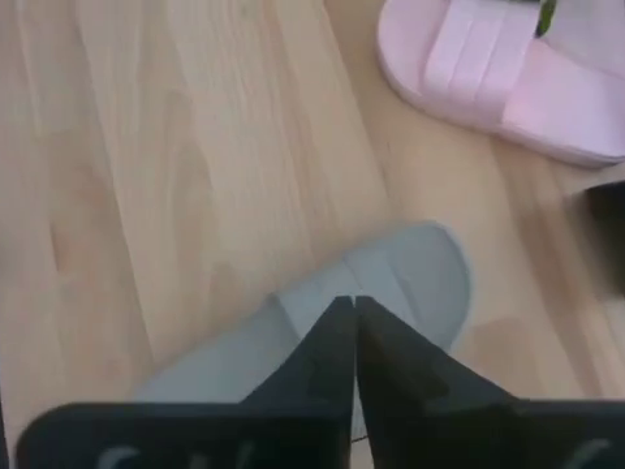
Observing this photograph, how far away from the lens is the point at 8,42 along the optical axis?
38.9 centimetres

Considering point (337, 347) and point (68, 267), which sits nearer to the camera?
point (337, 347)

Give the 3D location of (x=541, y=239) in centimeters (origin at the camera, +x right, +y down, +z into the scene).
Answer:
(20.1, 0.4, 36.9)

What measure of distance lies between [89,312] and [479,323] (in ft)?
1.070

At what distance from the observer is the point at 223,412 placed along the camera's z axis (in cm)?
3.5

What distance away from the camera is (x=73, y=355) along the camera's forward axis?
0.343 metres

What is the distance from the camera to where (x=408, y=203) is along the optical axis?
0.372 meters

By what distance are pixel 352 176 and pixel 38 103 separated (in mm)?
288

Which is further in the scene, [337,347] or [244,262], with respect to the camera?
[244,262]

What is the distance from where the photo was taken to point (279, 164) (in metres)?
0.374

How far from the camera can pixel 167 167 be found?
0.371 meters

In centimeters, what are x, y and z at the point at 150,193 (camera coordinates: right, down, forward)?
(-14.0, -3.5, 36.7)

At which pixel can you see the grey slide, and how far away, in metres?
[410, 279], 0.269 metres

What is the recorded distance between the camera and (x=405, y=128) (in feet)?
1.258

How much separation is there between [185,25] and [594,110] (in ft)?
1.227

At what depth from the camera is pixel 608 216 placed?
0.318 m

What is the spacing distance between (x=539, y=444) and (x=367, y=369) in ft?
0.173
